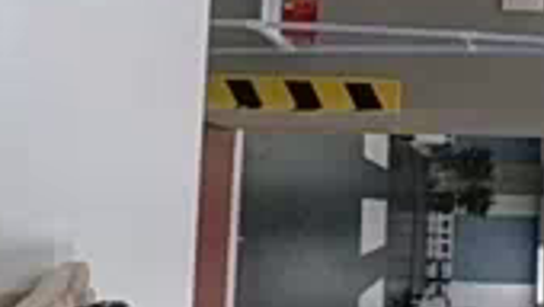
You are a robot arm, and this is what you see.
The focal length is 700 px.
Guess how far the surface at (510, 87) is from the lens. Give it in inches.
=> around 77.1 in
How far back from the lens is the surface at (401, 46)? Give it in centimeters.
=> around 197.2 cm
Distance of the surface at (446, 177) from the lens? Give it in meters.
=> around 12.400 m
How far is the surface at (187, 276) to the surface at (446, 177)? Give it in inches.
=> around 484.5 in
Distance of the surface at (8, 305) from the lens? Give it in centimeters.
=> around 32.8 cm
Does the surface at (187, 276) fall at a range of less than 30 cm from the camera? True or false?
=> false
